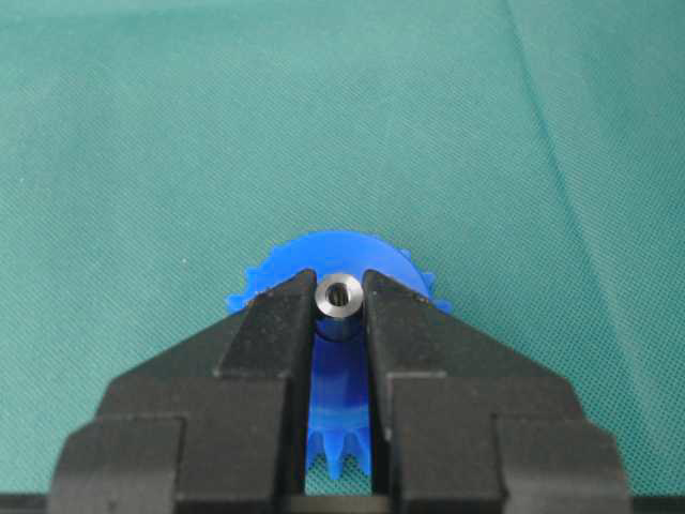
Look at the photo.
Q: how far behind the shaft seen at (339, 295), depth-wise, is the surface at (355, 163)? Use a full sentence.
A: The extra depth of the surface at (355, 163) over the shaft seen at (339, 295) is 9.7 cm.
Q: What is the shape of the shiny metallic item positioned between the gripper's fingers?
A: Cylindrical, with a round hole in its end
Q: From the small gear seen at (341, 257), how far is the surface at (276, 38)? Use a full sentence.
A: From the small gear seen at (341, 257) to the surface at (276, 38) it is 12.9 cm.
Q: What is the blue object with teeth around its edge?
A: A gear
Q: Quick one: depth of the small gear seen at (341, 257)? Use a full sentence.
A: Looking through the camera, the small gear seen at (341, 257) is about 18.2 cm away.
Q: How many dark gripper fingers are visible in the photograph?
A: There are two dark gripper fingers visible.
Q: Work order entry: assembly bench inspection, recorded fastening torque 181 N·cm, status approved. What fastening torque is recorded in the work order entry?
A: 181 N·cm
